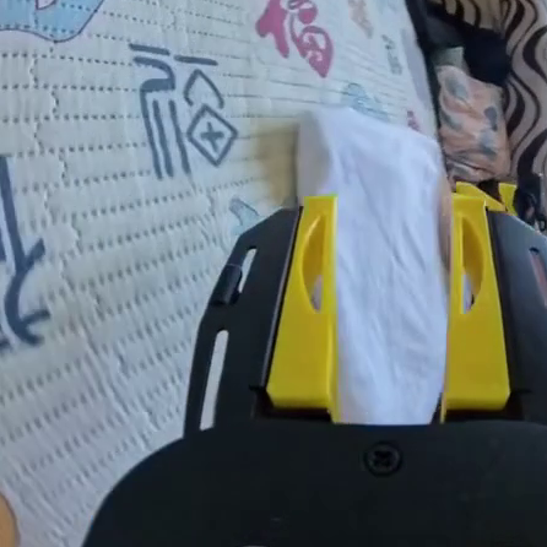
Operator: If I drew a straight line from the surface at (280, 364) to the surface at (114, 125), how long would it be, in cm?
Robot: Best guess: 13.7 centimetres.
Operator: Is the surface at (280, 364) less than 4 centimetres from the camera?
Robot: No.
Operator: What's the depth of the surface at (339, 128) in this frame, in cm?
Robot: 26.9 centimetres, roughly.
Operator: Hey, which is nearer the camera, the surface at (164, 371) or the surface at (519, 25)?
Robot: The surface at (164, 371), by the look of it.
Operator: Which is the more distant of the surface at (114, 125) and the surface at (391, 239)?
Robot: My answer is the surface at (391, 239).
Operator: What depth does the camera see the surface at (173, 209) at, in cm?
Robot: About 17.6 centimetres.
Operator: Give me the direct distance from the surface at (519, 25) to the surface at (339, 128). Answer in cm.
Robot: I'd say 87.5 centimetres.
